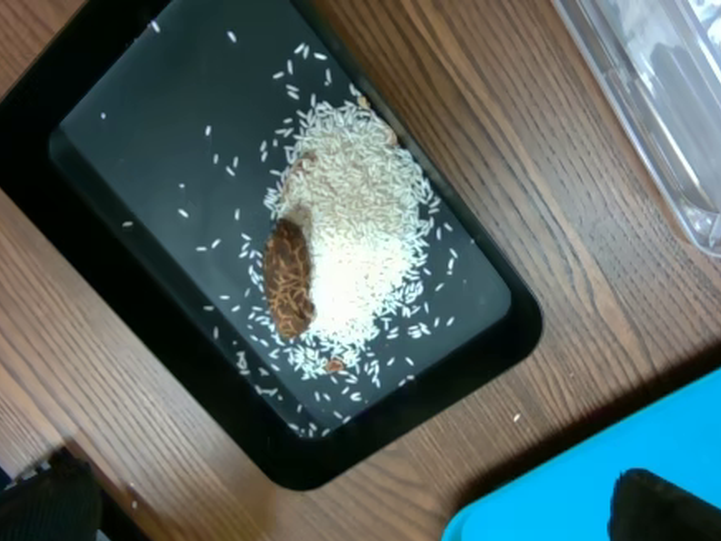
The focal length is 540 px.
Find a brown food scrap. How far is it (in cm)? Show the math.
Location: (286, 255)
Opposite edges: (284, 219), (292, 338)
Size in pixels = sqrt((292 - 284)**2 + (338 - 219)**2) = 119 px
Physical size ~ 6.7 cm
Distance = focal length * physical size / size in pixels = 540 * 6.7 / 119 = 30.4 cm
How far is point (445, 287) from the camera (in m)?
0.308
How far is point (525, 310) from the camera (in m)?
0.301
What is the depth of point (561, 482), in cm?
33.9
